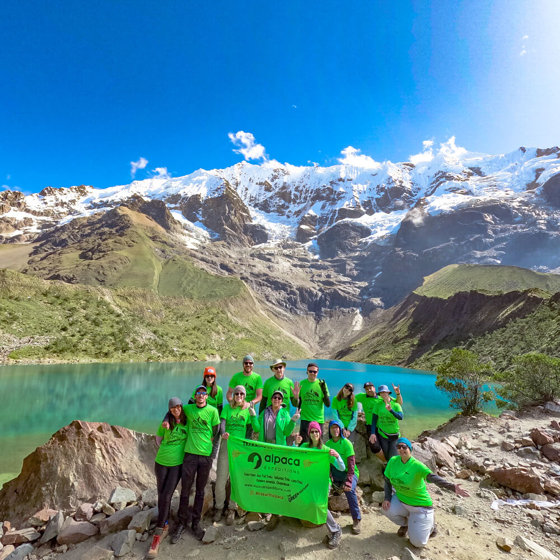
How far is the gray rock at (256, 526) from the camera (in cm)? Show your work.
Edge pixels: (246, 526), (264, 526)
Real size ~ 37.7 cm
Size in the image = 264 - 246 = 18 px
Focal length ~ 320 px
Distance from the camera = focal length * real size / size in the image = 320 * 37.7 / 18 = 670.2 cm
